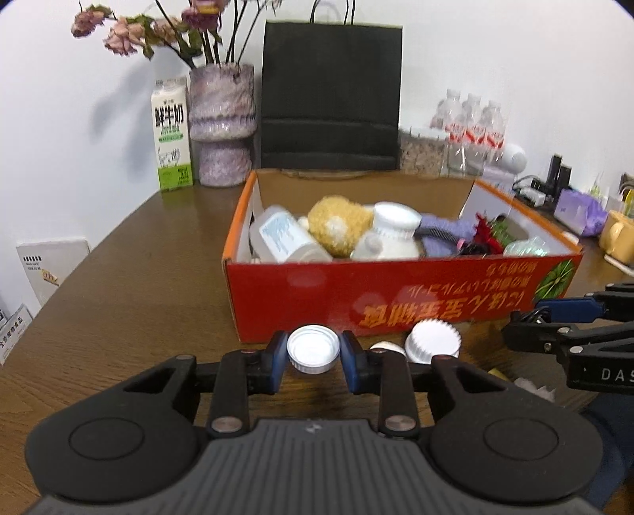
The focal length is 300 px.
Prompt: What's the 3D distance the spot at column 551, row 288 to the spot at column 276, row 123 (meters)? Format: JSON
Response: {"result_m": 0.495}

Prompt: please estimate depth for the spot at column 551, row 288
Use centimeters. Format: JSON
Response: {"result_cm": 22.0}

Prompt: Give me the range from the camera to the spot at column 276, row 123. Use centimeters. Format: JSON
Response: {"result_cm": 49.5}

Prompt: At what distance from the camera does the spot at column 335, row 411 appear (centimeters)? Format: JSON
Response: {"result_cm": 16.6}

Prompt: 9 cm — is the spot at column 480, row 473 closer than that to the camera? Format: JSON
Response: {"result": true}

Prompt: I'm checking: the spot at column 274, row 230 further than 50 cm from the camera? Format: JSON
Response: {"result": false}

